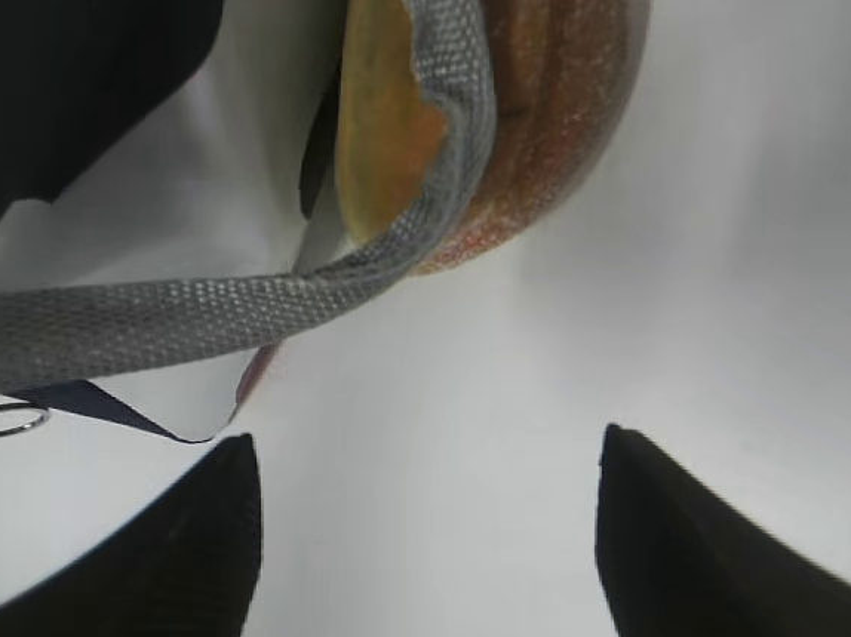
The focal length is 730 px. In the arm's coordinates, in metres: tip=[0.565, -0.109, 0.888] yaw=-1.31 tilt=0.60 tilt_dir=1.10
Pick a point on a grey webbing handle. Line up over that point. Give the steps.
Grey webbing handle: at (30, 339)
Spot straight below the gripper: (582, 400)
Offset right in the image ≈ -0.055 m
Offset up in the image ≈ 0.024 m
Image right, in the arm's axes = (cos(yaw), sin(yaw)) = (cos(-1.31), sin(-1.31)) = (0.258, -0.966)
Image up, in the arm's axes = (-sin(yaw), cos(yaw)) = (0.966, 0.258)
Move = offset right × image right + offset up × image up = -0.055 × (0.258, -0.966) + 0.024 × (0.966, 0.258) = (0.009, 0.059) m
Goal = tip + move = (0.565, -0.109) + (0.009, 0.059) = (0.574, -0.050) m
Distance to move = √(0.009² + 0.059²) = 0.060 m
Lined up before the move (within 0.02 m)? 0.060 ≥ 0.02, so no
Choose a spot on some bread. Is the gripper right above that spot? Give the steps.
Bread: at (567, 55)
Spot straight below the gripper: (582, 400)
Offset right in the image ≈ 0.009 m (as if seen from straight overhead; perspective puts the point's pixel left of the landing spot)
Offset up in the image ≈ 0.084 m
Image right, in the arm's axes = (cos(yaw), sin(yaw)) = (cos(-1.31), sin(-1.31)) = (0.258, -0.966)
Image up, in the arm's axes = (-sin(yaw), cos(yaw)) = (0.966, 0.258)
Move = offset right × image right + offset up × image up = 0.009 × (0.258, -0.966) + 0.084 × (0.966, 0.258) = (0.083, 0.013) m
Goal = tip + move = (0.565, -0.109) + (0.083, 0.013) = (0.648, -0.096) m
Distance to move = √(0.083² + 0.013²) = 0.084 m
Lined up (within 0.02 m)? 0.084 ≥ 0.02, so no
